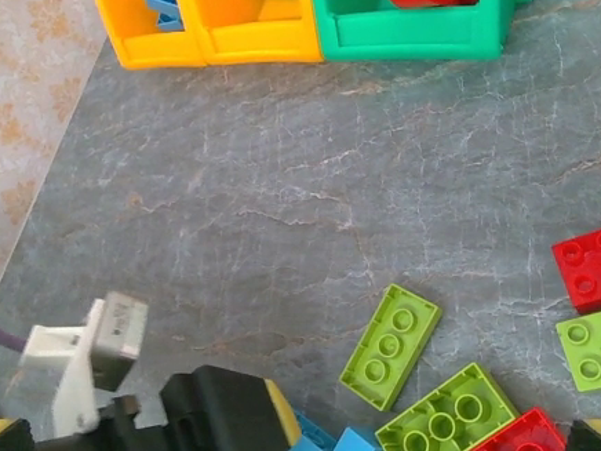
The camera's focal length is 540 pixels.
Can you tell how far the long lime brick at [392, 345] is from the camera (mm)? 300 mm
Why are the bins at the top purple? They aren't purple; they are yellow and green.
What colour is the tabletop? Grey with pale veins
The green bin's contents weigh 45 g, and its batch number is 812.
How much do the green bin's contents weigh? 45 g
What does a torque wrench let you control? How tightly a fastener is turned
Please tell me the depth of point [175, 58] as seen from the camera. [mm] 468 mm
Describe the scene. A grey, marble-patterned surface holds toy building bricks in lime green, red and blue, mostly near the bottom and right. Yellow and green plastic bins sit along the top edge. Part of a black gripper and a white bracket-like piece show at the lower left.
